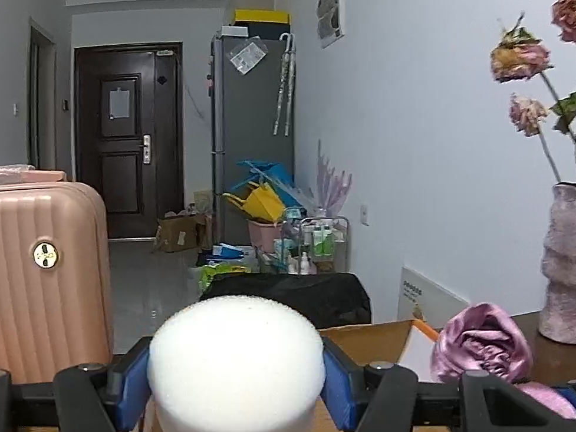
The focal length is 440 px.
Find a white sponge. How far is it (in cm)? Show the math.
Location: (236, 375)
Endpoints: (148, 381), (324, 381)
Size in the image = 324 - 148 = 176 px
True size: about 5.2 cm
Depth = focal length * true size / size in the image = 440 * 5.2 / 176 = 13.0 cm
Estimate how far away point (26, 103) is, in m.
2.99
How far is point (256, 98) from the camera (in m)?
2.90
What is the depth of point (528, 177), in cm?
88.1
